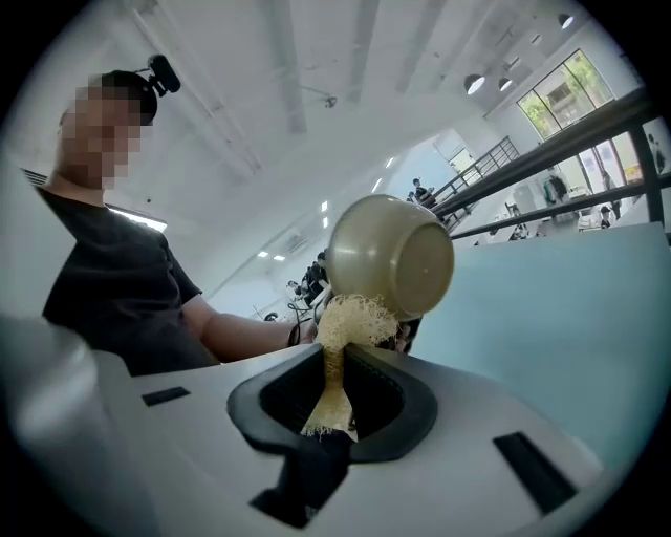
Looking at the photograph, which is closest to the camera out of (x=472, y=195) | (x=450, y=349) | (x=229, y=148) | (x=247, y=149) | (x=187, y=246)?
(x=450, y=349)

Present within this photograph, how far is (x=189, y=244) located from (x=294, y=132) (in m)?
3.104

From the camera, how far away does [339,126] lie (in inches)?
108.32

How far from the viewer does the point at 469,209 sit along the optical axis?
323.2cm

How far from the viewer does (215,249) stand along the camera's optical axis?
8.864 feet

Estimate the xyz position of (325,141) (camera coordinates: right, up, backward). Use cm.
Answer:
(-16.1, 263.3, -278.6)

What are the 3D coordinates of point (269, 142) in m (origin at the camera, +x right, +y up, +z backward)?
(-1.189, 2.351, -2.397)

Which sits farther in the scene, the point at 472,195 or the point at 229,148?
the point at 229,148

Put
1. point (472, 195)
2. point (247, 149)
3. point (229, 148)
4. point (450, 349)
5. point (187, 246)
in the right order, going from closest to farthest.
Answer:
point (450, 349) < point (472, 195) < point (229, 148) < point (247, 149) < point (187, 246)

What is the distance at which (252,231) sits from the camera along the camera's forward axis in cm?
282.4

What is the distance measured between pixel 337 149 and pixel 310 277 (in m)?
2.689

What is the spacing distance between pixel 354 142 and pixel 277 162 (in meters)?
1.706

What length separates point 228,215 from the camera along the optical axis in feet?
8.713

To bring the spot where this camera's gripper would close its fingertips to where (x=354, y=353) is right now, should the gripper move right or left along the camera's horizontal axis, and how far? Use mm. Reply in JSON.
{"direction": "right", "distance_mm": 20}

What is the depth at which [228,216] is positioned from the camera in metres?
2.659

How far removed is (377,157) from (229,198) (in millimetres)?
3217

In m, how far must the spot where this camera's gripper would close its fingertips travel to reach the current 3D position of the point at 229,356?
0.354

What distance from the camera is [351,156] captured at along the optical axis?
2933 mm

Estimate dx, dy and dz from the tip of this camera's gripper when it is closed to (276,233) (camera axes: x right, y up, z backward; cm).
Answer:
(-109.0, 70.1, -280.3)

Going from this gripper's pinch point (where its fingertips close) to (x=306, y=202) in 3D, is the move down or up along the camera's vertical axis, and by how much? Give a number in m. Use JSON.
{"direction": "up", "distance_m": 1.305}

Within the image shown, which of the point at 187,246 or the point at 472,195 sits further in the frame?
the point at 187,246

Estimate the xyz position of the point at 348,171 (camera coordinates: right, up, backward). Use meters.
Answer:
(0.318, 1.980, -2.974)

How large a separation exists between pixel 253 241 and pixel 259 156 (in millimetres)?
1658

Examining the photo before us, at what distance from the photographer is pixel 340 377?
0.098m

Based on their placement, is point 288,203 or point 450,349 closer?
point 450,349

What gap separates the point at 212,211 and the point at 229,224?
45.5 cm

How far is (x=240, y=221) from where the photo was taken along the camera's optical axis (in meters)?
2.744
